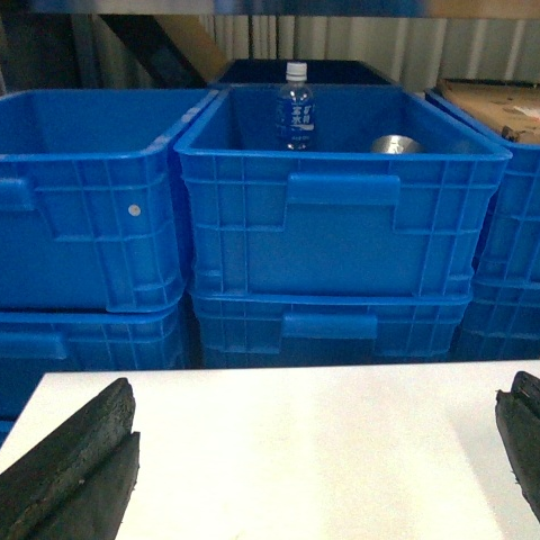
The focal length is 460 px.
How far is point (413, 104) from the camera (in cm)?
70.5
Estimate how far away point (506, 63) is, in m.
1.822
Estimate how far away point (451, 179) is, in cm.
42.4
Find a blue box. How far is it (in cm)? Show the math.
Position in the image: (338, 219)
Edge pixels: (189, 191), (494, 191)
Size in pixels = 494 - 189 = 305 px
True size ≈ 29.2 cm
Distance = focal length × true size / size in pixels = 460 × 29.2 / 305 = 44.0 cm
